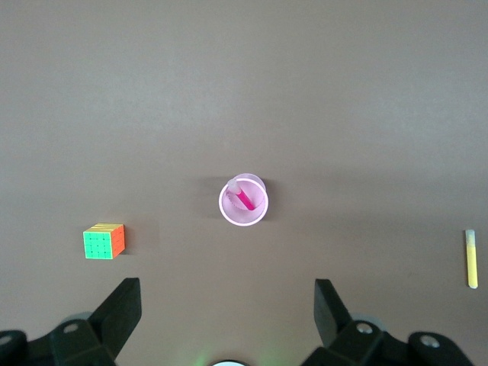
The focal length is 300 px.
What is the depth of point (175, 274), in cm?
67.7
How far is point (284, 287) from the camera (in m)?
0.664
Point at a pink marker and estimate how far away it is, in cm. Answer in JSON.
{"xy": [232, 186], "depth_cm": 55.9}
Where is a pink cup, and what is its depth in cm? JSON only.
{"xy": [234, 211], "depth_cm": 60.1}
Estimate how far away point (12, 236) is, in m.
0.685
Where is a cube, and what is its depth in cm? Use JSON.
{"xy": [104, 242], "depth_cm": 61.4}
